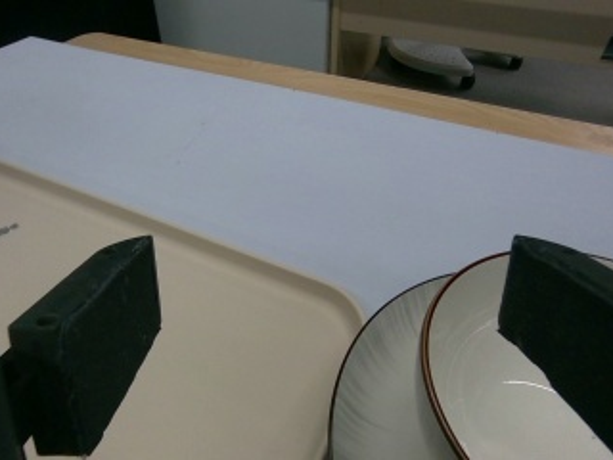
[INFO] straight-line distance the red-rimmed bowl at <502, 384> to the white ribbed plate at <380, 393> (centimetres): 6.0
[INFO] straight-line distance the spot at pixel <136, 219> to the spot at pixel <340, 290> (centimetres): 14.6
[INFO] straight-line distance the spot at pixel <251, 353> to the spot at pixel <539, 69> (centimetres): 206.2
